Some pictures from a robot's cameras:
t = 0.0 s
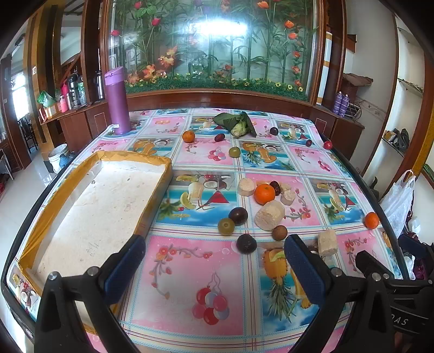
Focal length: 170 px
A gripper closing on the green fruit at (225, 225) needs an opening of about 2.2 cm.
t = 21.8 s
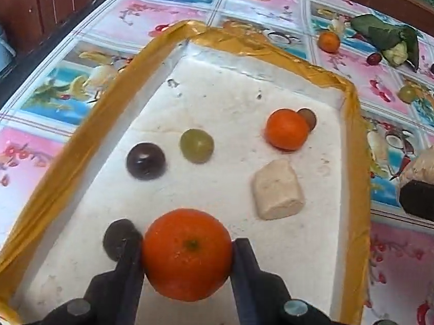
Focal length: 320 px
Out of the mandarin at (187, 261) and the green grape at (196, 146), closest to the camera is the mandarin.
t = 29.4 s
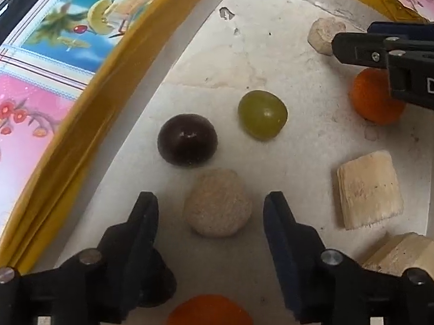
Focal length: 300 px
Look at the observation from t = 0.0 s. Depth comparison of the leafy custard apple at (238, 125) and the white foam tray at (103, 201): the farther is the leafy custard apple.
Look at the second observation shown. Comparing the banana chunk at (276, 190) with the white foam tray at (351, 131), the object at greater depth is the white foam tray.
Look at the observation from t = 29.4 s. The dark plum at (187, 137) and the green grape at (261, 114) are 3.9 cm apart.
